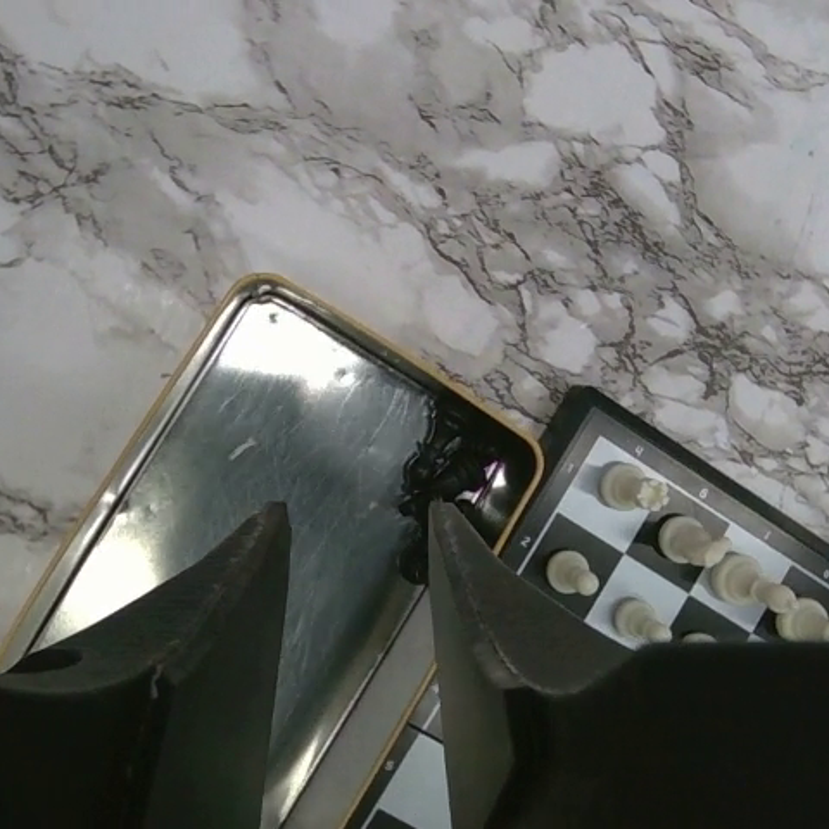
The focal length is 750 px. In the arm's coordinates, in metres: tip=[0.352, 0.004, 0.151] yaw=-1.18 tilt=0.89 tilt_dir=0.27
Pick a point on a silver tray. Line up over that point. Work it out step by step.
Silver tray: at (287, 418)
Where the gripper would land: (320, 477)
Gap right in the picture ~ -0.011 m
Gap up in the picture ~ 0.022 m
Picture right, in the arm's axes = (cos(yaw), sin(yaw)) = (cos(-1.18), sin(-1.18)) = (0.381, -0.925)
Picture up, in the arm's axes = (-sin(yaw), cos(yaw)) = (0.925, 0.381)
Move = gap right * picture right + gap up * picture up = -0.011 * (0.381, -0.925) + 0.022 * (0.925, 0.381) = (0.016, 0.019) m
Goal = tip + move = (0.352, 0.004) + (0.016, 0.019) = (0.368, 0.023) m
Distance to move = sqrt(0.016**2 + 0.019**2) = 0.025 m
Lined up before moving (within 0.02 m)? 0.025 >= 0.02, so no
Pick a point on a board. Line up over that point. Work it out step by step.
Board: at (598, 436)
Where the gripper would land: (320, 477)
Gap right in the picture ~ 0.102 m
Gap up in the picture ~ 0.015 m
Picture right, in the arm's axes = (cos(yaw), sin(yaw)) = (cos(-1.18), sin(-1.18)) = (0.381, -0.925)
Picture up, in the arm's axes = (-sin(yaw), cos(yaw)) = (0.925, 0.381)
Move = gap right * picture right + gap up * picture up = 0.102 * (0.381, -0.925) + 0.015 * (0.925, 0.381) = (0.053, -0.089) m
Goal = tip + move = (0.352, 0.004) + (0.053, -0.089) = (0.405, -0.085) m
Distance to move = sqrt(0.053**2 + (-0.089)**2) = 0.104 m
Lined up before moving (within 0.02 m)? 0.104 >= 0.02, so no
